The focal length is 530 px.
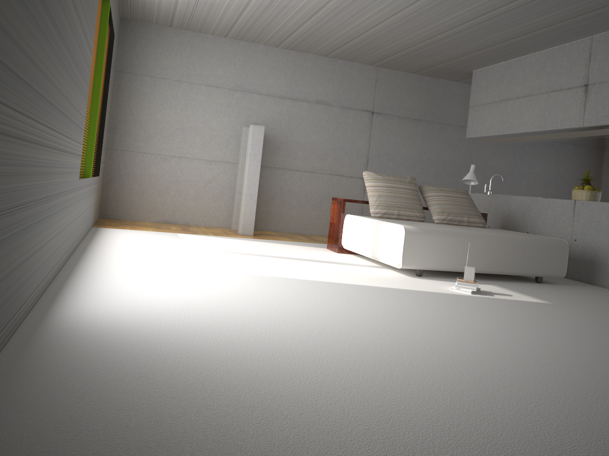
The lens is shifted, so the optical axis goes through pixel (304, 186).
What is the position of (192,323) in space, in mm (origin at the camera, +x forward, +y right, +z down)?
(2830, -604, 744)

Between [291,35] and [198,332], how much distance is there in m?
6.30

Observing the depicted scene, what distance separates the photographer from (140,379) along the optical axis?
200 cm

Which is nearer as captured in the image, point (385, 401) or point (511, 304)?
point (385, 401)

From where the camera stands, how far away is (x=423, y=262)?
17.8 feet

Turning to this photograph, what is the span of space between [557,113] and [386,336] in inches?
217

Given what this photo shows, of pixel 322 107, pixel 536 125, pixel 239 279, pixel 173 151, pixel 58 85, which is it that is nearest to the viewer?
pixel 58 85

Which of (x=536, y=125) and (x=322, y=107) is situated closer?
(x=536, y=125)

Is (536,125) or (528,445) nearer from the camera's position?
(528,445)

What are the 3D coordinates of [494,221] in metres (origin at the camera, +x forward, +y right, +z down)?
(8.21, 2.97, 0.55)

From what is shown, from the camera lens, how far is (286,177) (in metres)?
9.10

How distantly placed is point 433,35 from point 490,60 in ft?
4.91

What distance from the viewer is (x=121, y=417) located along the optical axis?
1675mm

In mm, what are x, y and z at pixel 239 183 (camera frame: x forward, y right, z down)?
(8482, -1051, -46)

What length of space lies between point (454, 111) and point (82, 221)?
284 inches

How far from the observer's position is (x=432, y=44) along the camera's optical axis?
785 centimetres

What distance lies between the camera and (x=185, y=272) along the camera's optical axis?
4.34 m

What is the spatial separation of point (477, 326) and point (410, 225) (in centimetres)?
222

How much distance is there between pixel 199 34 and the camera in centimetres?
857

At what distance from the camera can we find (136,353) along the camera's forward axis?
7.47ft

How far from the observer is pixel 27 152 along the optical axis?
2.23m

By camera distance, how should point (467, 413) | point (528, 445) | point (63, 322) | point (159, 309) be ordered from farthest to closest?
point (159, 309), point (63, 322), point (467, 413), point (528, 445)

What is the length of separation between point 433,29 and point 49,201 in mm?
5728
